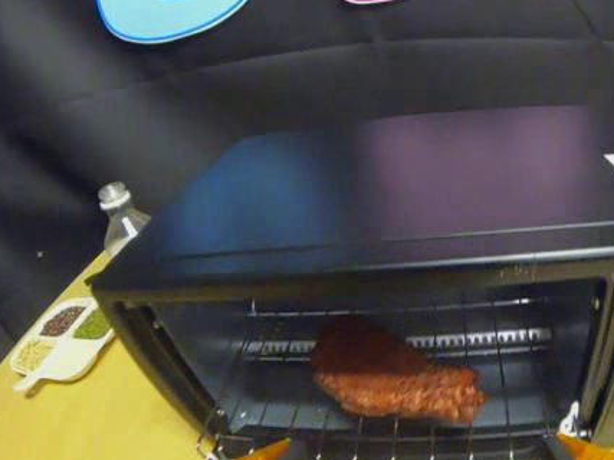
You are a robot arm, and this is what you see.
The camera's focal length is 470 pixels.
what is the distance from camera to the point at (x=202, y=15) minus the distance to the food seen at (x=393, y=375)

427mm behind.

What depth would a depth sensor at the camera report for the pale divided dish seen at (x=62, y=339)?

About 485mm.

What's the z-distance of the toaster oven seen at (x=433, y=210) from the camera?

It's roughly 206mm from the lens.

